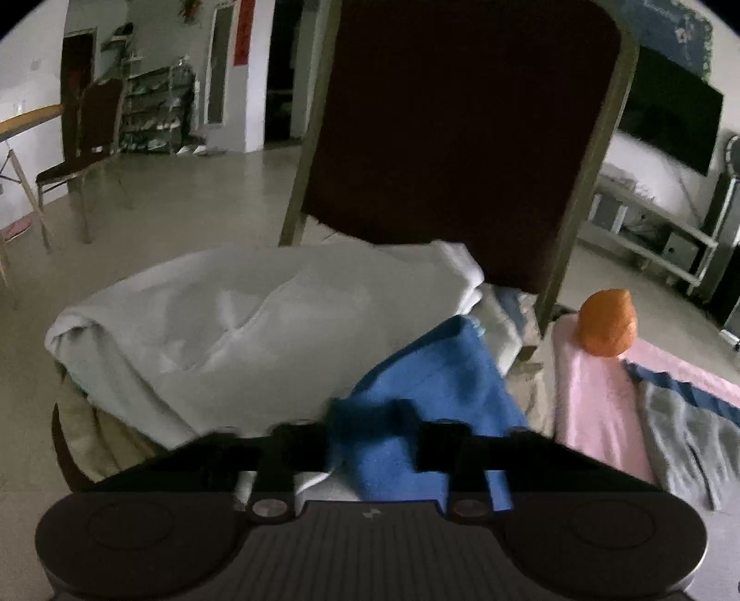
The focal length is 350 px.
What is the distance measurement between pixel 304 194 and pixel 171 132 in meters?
3.892

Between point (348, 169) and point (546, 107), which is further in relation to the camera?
point (348, 169)

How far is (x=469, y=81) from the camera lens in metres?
0.285

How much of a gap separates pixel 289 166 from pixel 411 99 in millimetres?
2505

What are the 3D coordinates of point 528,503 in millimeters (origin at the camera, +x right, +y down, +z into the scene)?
(31, 36, 58)

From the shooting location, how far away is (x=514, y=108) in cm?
27.9

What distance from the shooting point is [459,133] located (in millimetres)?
314

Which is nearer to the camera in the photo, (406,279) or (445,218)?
(406,279)

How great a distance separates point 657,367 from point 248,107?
11.428ft

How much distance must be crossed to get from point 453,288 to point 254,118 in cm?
342.1

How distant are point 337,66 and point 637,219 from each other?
7.682ft

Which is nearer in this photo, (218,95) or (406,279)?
(406,279)

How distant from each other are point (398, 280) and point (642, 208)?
95.72 inches

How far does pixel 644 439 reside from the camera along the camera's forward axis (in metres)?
0.304

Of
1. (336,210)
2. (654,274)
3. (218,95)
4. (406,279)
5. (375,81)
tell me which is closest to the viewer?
(406,279)

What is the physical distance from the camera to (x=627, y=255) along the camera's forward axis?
73.80 inches

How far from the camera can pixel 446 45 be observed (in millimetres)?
275

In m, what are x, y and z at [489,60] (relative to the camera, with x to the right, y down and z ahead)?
(0.121, -0.277, 0.266)

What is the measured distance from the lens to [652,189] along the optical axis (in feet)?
5.179

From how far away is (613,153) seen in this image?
1623 millimetres

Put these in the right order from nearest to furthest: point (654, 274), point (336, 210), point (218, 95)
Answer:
point (336, 210)
point (654, 274)
point (218, 95)

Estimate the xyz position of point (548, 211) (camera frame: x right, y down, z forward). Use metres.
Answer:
(0.178, -0.116, 0.306)

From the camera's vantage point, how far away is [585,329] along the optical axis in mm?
403
